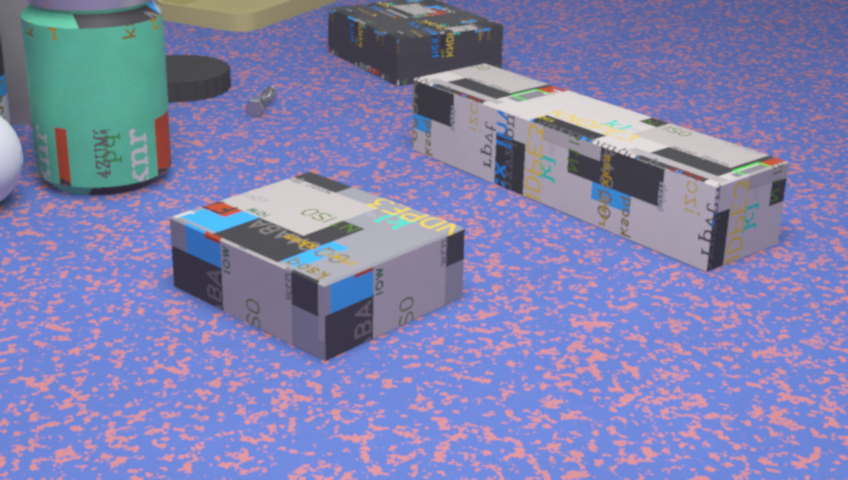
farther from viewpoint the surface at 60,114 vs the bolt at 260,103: the bolt at 260,103
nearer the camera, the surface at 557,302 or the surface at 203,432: the surface at 203,432
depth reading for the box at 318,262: 43 cm
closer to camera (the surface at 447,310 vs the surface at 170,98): the surface at 447,310
